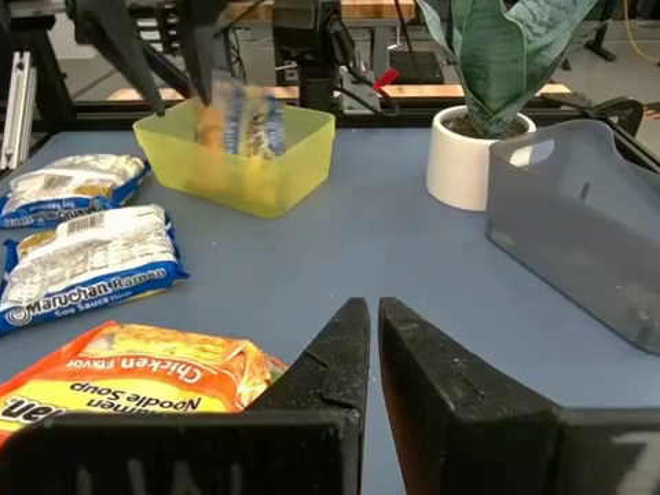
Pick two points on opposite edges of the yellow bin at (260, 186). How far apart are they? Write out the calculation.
Actual size ≈ 19.5 cm
Edges: (146, 156), (329, 163)
Size in pixels = √((329 - 146)² + (163 - 156)²) = 183 px
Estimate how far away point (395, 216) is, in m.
0.438
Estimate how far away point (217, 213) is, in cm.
44.7
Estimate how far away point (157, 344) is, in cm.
26.3
